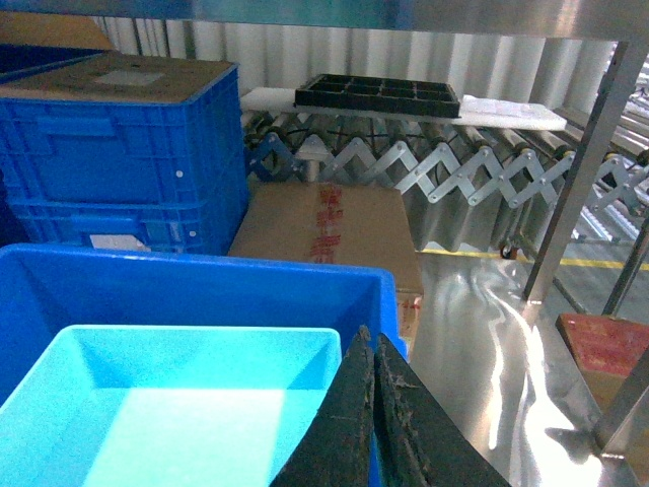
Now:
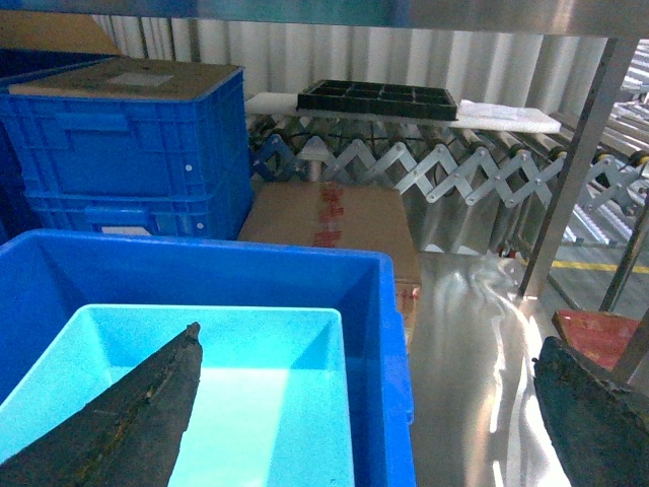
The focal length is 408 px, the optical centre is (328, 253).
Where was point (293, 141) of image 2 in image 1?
[291, 138]
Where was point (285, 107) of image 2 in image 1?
[282, 103]
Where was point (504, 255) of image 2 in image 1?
[505, 252]
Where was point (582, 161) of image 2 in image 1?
[591, 164]
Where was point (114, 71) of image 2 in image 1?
[102, 69]
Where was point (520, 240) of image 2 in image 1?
[522, 238]
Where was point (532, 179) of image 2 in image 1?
[537, 178]
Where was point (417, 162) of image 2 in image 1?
[418, 162]
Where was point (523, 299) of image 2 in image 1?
[527, 304]
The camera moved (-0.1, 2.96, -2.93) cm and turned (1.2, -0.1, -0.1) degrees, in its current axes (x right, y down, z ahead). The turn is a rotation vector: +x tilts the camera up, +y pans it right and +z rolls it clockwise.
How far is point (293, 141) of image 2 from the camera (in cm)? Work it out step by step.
Same point in image 1: (291, 138)
Lens distortion: small
With the camera's turn undone = (291, 138) rotated by (-1.2, 0.1, 0.1) degrees = (292, 147)
Disparity in y = 147 − 141 = 6 px, too small to triangulate
Depth ≈ 112.0 cm
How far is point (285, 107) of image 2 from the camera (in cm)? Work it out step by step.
Same point in image 1: (282, 103)
Lens distortion: small
With the camera's turn undone = (282, 103) rotated by (-1.2, 0.1, 0.1) degrees = (283, 113)
Disparity in y = 113 − 107 = 6 px, too small to triangulate
Depth ≈ 122.8 cm
